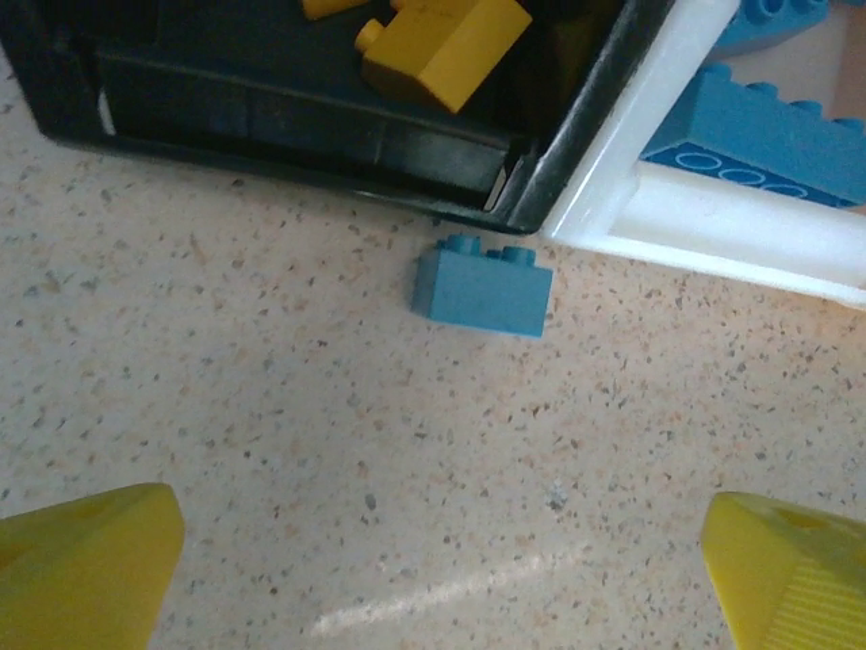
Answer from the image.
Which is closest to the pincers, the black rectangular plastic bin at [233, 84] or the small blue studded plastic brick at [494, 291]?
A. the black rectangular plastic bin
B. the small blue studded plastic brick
B.
